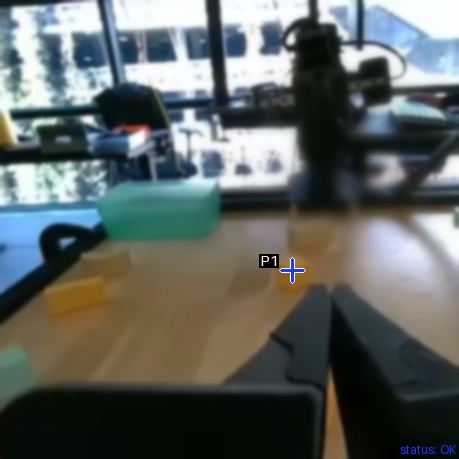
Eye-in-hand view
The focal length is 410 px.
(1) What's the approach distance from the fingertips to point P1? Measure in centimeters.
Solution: The along-axis distance from the fingertips to point P1 works out to 34.1 centimetres.
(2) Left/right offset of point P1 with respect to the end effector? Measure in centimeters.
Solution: Centering the tool tip on point P1 calls for a sideways translation of 0.8 centimetres left.
